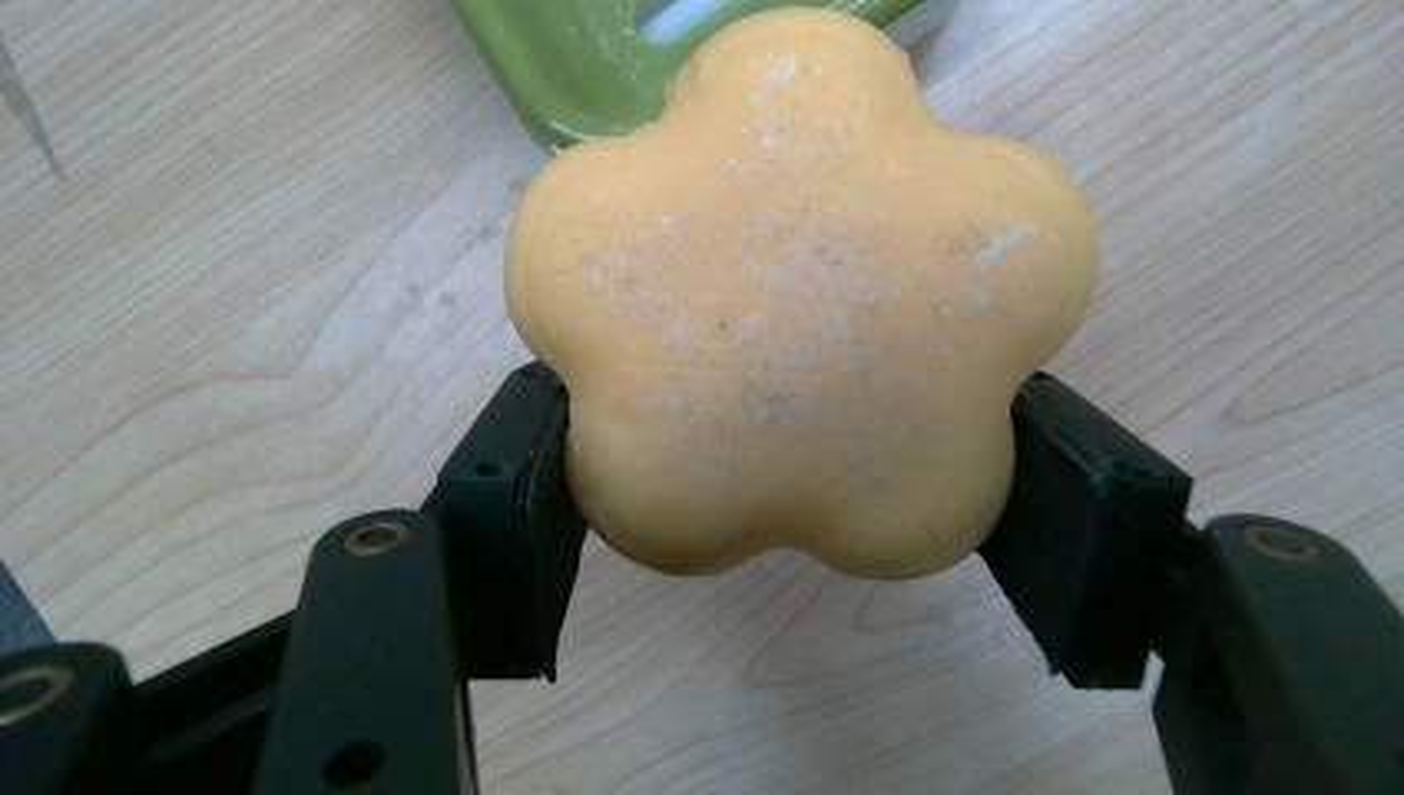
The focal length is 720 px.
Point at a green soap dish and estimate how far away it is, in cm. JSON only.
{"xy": [581, 57], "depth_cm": 14.1}
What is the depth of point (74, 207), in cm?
16.5
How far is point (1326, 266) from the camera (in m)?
0.143
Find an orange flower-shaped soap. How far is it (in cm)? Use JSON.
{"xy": [802, 263], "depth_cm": 7.4}
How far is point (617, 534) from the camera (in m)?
0.082
